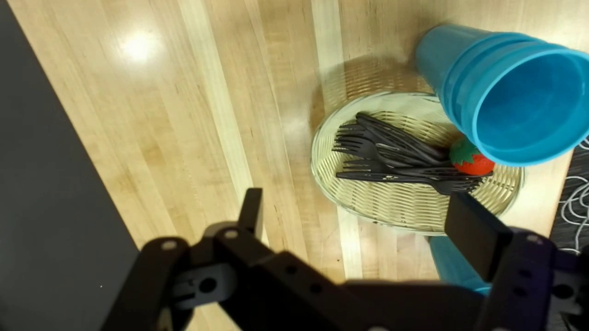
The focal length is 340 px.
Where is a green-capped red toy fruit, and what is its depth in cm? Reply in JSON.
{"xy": [469, 161], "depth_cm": 35.5}
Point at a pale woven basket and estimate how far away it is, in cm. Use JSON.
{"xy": [406, 206], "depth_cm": 41.9}
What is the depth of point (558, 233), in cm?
46.6
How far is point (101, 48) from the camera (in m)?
0.37
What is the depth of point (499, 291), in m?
0.08
